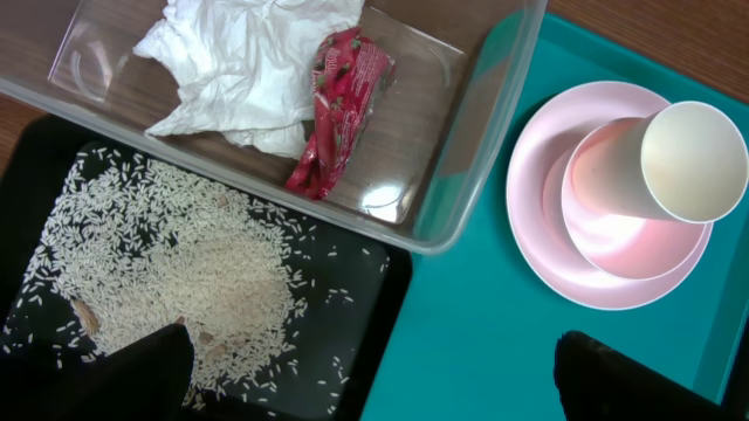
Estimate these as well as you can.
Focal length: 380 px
- How far should the fingers shift up or down, in the wrist frame, to be in line with the red wrapper?
- up: 0.043 meters
- Looking at this wrist-camera photo, should the end effector go up or down to be pointed right at the white napkin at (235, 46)?
- up
- alignment move for the teal serving tray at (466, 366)?
- right: 0.075 meters / down: 0.180 meters
- If the gripper were to line up with the red wrapper, would it shift left or right?
- left
- Robot self-check: advance 0.1 meters in gripper direction; still short of the teal serving tray? Answer yes or no.
- yes
- Is the white napkin further left than the gripper is? Answer yes or no.
- yes
- What distance along the pointing axis separates the jaws from the white napkin?
- 0.212 meters
